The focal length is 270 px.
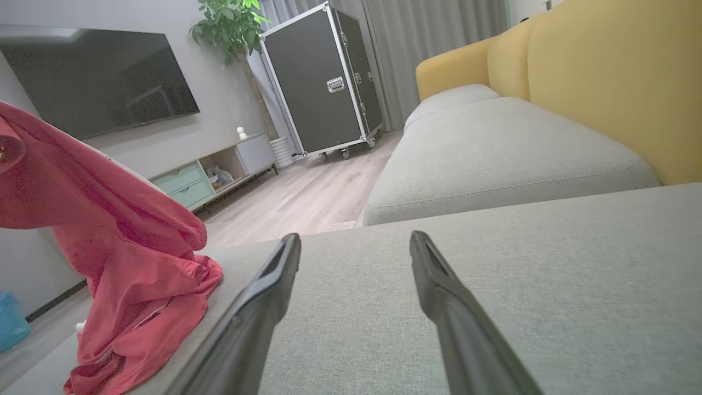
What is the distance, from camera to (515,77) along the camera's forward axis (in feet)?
4.466

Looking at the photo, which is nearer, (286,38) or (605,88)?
(605,88)

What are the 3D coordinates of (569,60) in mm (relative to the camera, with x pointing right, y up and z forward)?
(658, 484, 790)

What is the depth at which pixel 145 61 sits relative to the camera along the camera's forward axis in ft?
7.032

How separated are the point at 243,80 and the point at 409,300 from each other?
370.8cm

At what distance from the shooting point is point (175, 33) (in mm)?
2490

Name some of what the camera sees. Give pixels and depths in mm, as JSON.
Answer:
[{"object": "garment", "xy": [115, 242], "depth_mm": 302}, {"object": "yellow backrest", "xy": [604, 83], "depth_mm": 607}]

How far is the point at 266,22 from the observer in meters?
3.146

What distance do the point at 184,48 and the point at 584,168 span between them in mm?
3315

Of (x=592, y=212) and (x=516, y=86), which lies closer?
(x=592, y=212)

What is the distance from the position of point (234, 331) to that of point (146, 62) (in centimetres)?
296.4

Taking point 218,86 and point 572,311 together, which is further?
point 218,86

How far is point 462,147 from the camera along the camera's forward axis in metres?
0.693

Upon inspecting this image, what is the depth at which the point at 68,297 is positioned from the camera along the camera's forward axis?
1.665 m

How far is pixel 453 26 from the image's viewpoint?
9.215 ft

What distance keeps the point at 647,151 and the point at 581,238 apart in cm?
41.4

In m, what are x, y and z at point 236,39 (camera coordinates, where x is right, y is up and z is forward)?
(-1.217, 1.900, 2.808)

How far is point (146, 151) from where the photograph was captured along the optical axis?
2164mm
